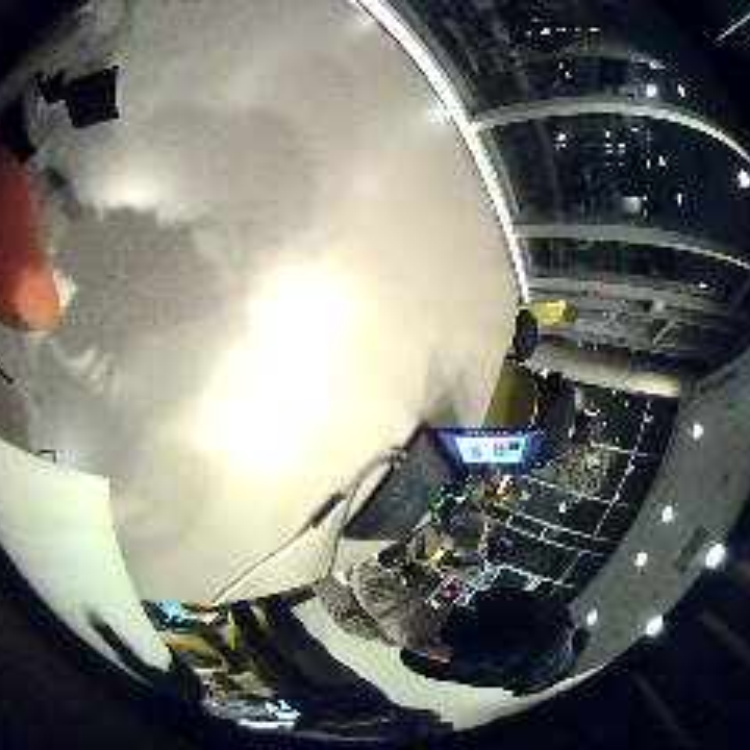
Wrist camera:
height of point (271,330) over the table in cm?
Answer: 0.0 cm
